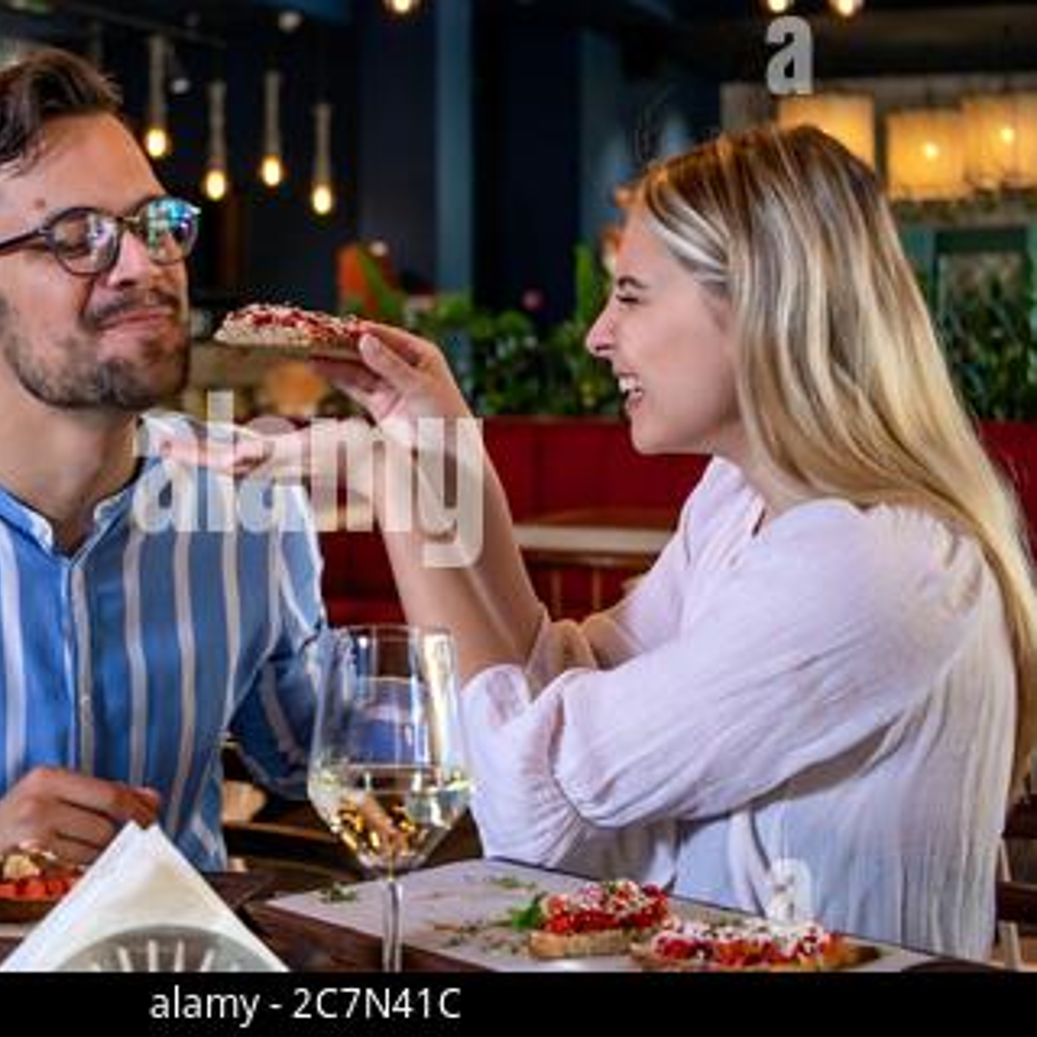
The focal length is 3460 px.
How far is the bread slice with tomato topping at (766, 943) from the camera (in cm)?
182.5
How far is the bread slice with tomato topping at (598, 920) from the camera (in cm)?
190.1
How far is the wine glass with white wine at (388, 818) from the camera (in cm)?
177.6
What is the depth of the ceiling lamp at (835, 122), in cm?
1406.9
